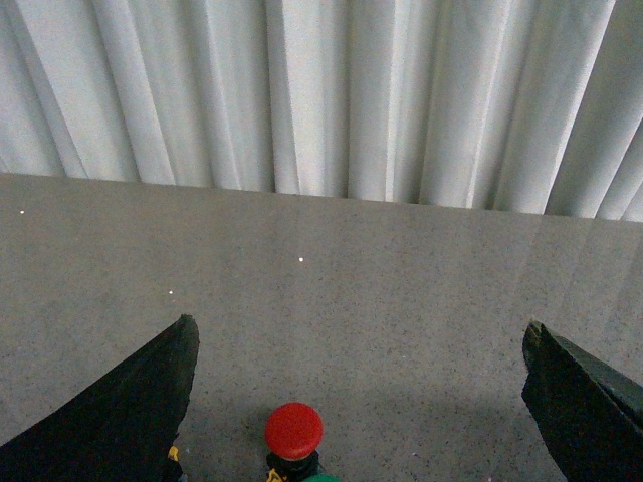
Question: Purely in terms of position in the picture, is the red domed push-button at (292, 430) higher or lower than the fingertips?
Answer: Lower.

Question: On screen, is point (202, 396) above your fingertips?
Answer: No.

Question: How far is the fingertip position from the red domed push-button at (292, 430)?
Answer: 18.8 cm.

